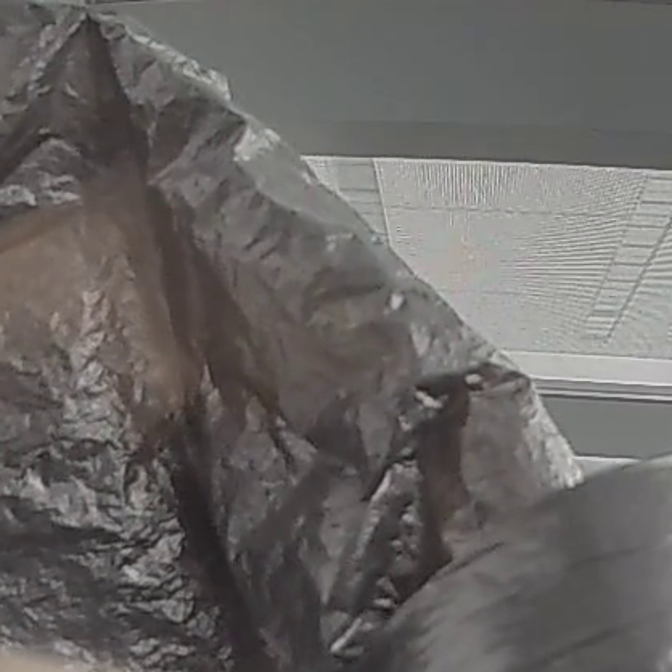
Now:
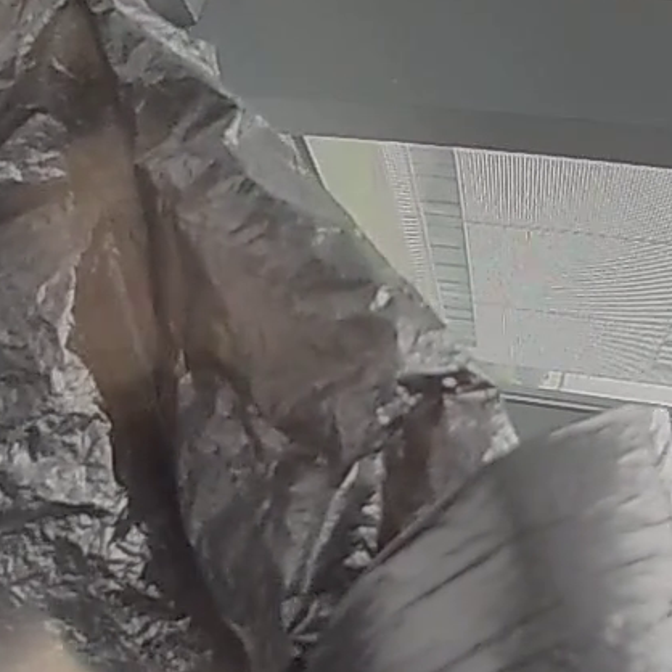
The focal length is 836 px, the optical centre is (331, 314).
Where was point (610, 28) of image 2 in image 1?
[506, 21]
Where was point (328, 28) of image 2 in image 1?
[227, 35]
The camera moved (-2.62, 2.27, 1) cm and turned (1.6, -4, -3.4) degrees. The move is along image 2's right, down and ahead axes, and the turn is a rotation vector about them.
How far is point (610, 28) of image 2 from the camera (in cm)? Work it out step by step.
In image 1: (506, 21)
Lens distortion: too large to triangulate
Estimated depth ≈ 68.3 cm
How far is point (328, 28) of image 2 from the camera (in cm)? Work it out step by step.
In image 1: (227, 35)
Lens distortion: too large to triangulate
Estimated depth ≈ 73.6 cm
